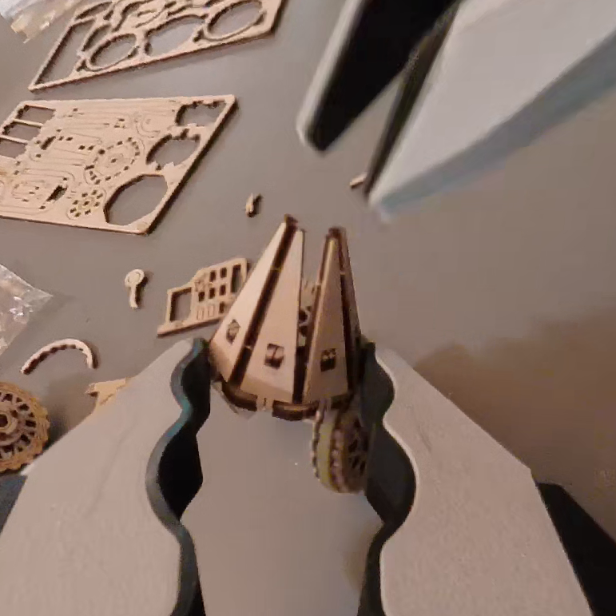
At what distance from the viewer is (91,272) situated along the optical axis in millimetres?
288

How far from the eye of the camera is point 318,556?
0.562 feet

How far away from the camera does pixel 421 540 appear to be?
3.13 inches

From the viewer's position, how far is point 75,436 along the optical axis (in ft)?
0.323

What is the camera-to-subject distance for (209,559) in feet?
0.593

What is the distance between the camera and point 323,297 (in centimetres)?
12.9
